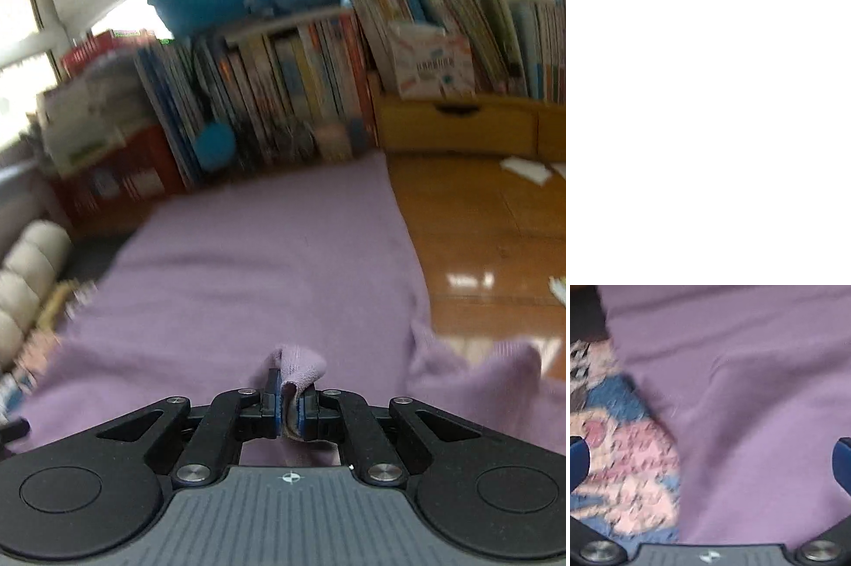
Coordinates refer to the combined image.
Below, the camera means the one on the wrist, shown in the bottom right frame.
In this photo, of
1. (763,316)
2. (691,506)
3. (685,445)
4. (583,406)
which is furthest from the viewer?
(763,316)

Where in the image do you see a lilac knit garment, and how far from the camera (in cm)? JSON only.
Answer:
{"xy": [803, 337], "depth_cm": 27.3}

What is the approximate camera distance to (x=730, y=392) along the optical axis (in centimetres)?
22.9

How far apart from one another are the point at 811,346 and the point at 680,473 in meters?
0.13

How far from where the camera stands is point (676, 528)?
185 mm

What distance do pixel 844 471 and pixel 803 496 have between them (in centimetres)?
5.0

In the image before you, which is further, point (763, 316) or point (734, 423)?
point (763, 316)

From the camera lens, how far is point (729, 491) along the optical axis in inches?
7.36

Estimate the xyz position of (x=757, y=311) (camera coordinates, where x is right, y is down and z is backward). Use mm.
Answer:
(40, -94, -305)

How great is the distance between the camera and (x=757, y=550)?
6.7 cm

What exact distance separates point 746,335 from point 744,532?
0.542ft

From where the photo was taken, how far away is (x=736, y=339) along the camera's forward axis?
28.1cm

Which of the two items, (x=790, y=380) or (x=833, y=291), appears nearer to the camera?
(x=790, y=380)

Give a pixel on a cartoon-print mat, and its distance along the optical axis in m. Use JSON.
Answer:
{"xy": [570, 417], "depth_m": 0.249}

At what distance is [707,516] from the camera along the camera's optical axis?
0.588 feet

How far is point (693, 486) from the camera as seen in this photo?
193mm

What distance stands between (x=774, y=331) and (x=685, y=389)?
9.0cm

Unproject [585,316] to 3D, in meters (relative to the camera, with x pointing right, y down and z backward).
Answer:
(-0.125, -0.105, -0.350)

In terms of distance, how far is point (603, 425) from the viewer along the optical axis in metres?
0.24
